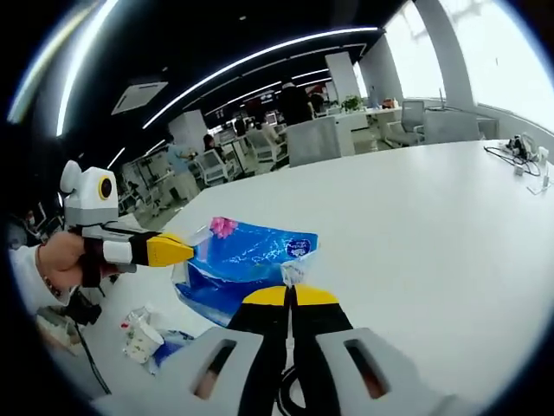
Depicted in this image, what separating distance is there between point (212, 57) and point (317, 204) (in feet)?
12.833

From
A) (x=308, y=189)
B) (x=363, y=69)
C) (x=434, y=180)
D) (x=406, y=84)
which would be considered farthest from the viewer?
(x=363, y=69)

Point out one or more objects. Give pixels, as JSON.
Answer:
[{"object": "black cable", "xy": [284, 386]}, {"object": "crumpled packet", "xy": [173, 345]}]

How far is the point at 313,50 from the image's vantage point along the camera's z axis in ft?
12.301

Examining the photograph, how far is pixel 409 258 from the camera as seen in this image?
276mm

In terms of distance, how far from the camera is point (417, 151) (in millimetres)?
680

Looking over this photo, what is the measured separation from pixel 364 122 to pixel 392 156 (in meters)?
4.829

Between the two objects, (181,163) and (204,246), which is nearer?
(204,246)

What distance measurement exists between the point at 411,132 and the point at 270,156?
2231 millimetres

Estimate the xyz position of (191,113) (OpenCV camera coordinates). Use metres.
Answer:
(-3.136, -2.917, 4.983)

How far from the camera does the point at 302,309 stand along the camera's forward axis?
0.252 feet

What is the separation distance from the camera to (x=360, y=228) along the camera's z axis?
1.319ft

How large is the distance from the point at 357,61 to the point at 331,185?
6366 mm

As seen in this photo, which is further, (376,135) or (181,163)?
(376,135)

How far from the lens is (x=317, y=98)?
16.435 ft

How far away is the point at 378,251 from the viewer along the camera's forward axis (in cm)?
32.3

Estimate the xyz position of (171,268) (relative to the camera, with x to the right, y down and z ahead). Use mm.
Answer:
(-366, 212, 474)

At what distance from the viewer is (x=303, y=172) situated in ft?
2.804
